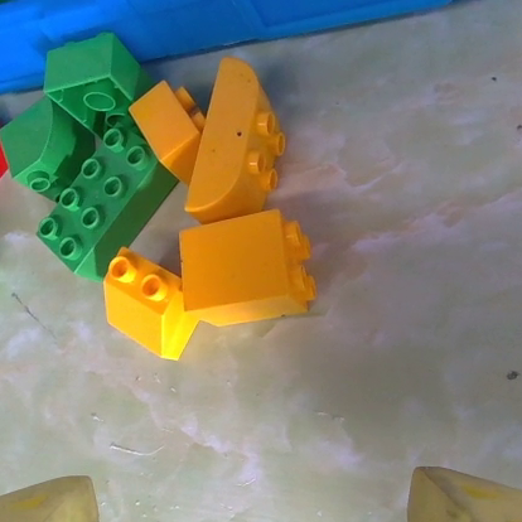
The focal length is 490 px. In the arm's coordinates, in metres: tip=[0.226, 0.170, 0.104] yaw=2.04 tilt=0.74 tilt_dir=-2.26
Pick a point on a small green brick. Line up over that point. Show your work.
Small green brick: pixel (95, 78)
Where the gripper would land: (341, 458)
Offset right in the image: about -0.075 m
Offset up in the image: about 0.144 m
Image right, in the arm's axes = (cos(yaw), sin(yaw)) = (cos(2.04), sin(2.04)) = (-0.452, 0.892)
Image up, in the arm's axes = (-sin(yaw), cos(yaw)) = (-0.892, -0.452)
Move = offset right * image right + offset up * image up = -0.075 * (-0.452, 0.892) + 0.144 * (-0.892, -0.452) = (-0.095, -0.132) m
New position = tip + move = (0.226, 0.170) + (-0.095, -0.132) = (0.131, 0.038) m
Distance to move = sqrt((-0.095)^2 + (-0.132)^2) = 0.163 m
Lined up before the move (within 0.02 m)? 0.163 >= 0.02, so no
